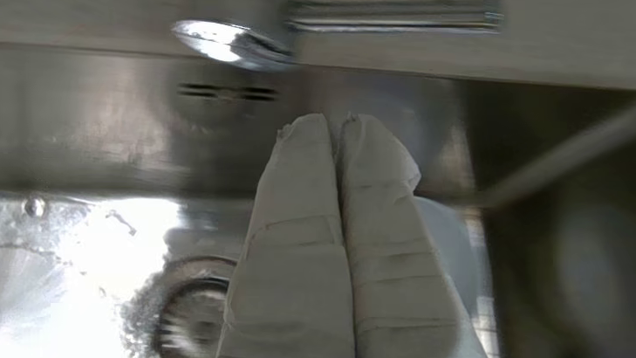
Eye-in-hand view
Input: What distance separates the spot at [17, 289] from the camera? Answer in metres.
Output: The estimated depth of the spot at [17, 289] from the camera is 0.403 m.
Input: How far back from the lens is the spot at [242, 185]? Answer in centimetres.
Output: The depth of the spot at [242, 185] is 44.2 cm.
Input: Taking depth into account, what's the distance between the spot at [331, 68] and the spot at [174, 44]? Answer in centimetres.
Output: The 3D distance between the spot at [331, 68] and the spot at [174, 44] comes to 7.8 cm.
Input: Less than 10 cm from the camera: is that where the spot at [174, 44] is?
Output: no
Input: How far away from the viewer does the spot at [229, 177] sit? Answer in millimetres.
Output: Seen from the camera, the spot at [229, 177] lies at a depth of 425 mm.
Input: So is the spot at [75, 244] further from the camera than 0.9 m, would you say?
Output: no
